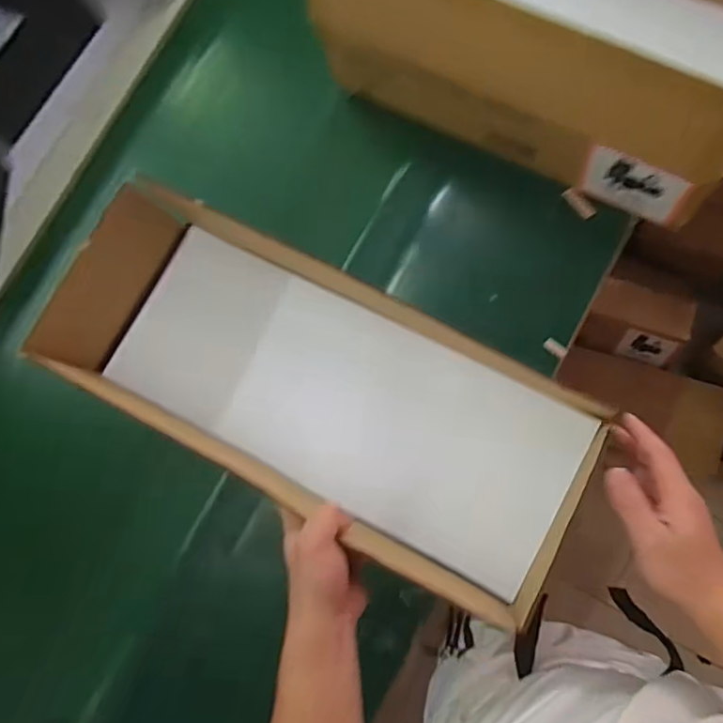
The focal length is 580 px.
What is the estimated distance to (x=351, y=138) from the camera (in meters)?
0.826

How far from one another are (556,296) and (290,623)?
0.499m

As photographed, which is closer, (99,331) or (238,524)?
(99,331)

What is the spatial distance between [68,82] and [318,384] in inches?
23.92

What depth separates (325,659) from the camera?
443mm

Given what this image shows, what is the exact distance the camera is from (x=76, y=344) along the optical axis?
24.69 inches

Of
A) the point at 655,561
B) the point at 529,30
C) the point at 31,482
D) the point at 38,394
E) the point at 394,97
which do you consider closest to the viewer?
the point at 655,561

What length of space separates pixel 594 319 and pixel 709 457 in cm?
41.0

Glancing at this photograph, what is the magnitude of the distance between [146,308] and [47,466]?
0.550 metres

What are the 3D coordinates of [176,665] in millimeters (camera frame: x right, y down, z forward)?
(-210, 361, 711)

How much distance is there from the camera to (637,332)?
1207 millimetres

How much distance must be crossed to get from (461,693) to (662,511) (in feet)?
0.941

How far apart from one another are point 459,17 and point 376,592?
0.650 metres

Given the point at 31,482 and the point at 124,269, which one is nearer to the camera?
the point at 124,269

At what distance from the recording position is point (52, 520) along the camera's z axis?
1116 mm

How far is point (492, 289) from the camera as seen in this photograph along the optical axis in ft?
2.440

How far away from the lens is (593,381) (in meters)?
1.257

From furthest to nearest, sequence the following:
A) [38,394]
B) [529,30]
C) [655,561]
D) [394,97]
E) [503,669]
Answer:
1. [38,394]
2. [394,97]
3. [529,30]
4. [503,669]
5. [655,561]

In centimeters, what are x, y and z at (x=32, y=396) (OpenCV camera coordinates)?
(-48.2, 5.7, 96.0)

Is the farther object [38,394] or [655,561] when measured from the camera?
[38,394]

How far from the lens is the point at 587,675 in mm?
457

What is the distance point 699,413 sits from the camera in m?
1.206

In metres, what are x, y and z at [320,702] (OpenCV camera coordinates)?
(-0.026, 0.257, 0.434)
